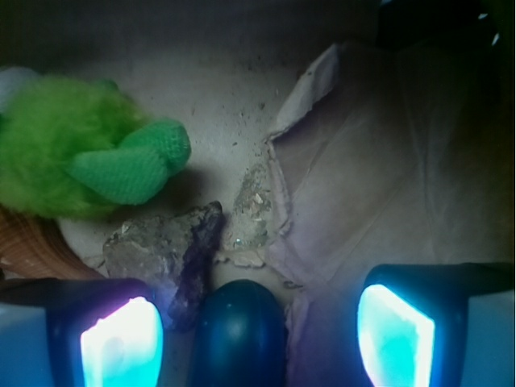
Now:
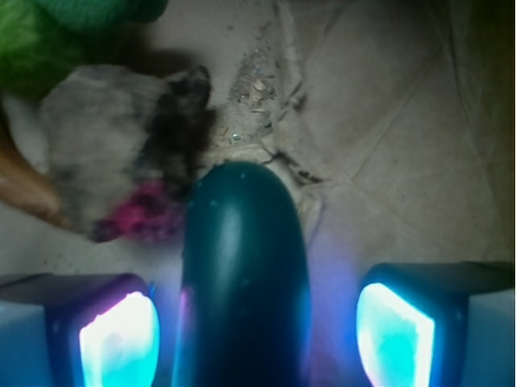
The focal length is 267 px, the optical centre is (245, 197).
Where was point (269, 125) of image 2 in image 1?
[264, 234]
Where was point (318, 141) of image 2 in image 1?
[302, 254]
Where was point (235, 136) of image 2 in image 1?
[237, 241]
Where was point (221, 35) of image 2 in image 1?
[228, 151]
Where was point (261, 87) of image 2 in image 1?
[259, 200]
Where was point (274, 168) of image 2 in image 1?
[267, 274]
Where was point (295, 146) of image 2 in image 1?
[281, 262]
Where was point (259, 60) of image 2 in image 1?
[258, 174]
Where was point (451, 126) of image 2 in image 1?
[414, 237]
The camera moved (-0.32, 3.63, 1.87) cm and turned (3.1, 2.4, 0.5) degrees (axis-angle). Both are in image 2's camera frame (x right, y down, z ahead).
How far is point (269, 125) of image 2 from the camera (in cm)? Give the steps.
Same point in image 1: (264, 234)
Lens distortion: small
Corrected for the turn = (264, 234) rotated by (-3.1, -2.4, -0.5) degrees = (253, 249)
Disparity in y = 249 - 125 = 124 px
Pixels from centre = 249 - 197 = 52 px
Depth = (focal length × move down - pixels from centre × move ahead) / disparity = (267 × 3.63 - 52 × 1.87) / 124 = (969.21 - 97.24) / 124 = 871.97 / 124 = 7.0 cm
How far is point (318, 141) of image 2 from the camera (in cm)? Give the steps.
Same point in image 1: (302, 254)
Lens distortion: small
Corrected for the turn = (302, 254) rotated by (-3.1, -2.4, -0.5) degrees = (292, 268)
Disparity in y = 268 - 141 = 127 px
Pixels from centre = 268 - 197 = 71 px
Depth = (focal length × move down - pixels from centre × move ahead) / disparity = (267 × 3.63 - 71 × 1.87) / 127 = (969.21 - 132.77) / 127 = 836.44 / 127 = 6.6 cm
